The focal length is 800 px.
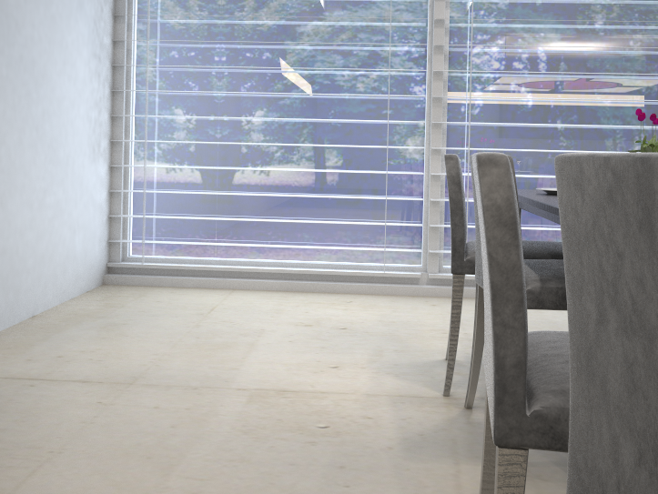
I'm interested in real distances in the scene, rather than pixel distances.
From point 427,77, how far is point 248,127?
1.04 metres

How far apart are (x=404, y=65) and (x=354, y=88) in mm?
307

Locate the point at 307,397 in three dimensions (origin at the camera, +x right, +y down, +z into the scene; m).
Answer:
(-0.07, 0.46, 2.54)

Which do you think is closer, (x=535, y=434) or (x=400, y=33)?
(x=535, y=434)

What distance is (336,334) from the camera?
11.2ft

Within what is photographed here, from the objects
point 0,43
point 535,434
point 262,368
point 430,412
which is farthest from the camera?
point 0,43

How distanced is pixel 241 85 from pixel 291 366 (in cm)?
208

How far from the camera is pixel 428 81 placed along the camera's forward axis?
4.35 meters

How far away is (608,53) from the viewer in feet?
14.1

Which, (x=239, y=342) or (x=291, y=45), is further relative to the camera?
(x=291, y=45)

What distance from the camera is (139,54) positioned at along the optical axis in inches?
177

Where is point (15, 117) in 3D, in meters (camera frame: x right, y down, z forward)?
(-1.30, -0.54, 3.31)

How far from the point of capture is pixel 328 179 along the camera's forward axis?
177 inches

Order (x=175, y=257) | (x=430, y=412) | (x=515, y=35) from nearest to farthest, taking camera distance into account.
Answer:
(x=430, y=412)
(x=515, y=35)
(x=175, y=257)

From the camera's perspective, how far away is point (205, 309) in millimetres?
3849

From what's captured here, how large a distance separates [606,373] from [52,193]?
11.0 ft

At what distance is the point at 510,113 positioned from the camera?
4.38 m

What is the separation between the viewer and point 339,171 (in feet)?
14.4

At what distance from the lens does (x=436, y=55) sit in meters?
4.29

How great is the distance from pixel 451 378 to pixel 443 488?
714 millimetres

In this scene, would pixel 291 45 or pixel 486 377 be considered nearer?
pixel 486 377

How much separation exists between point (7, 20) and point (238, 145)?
1.59m

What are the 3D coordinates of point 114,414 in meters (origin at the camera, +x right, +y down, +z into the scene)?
(-0.61, 0.47, 2.34)
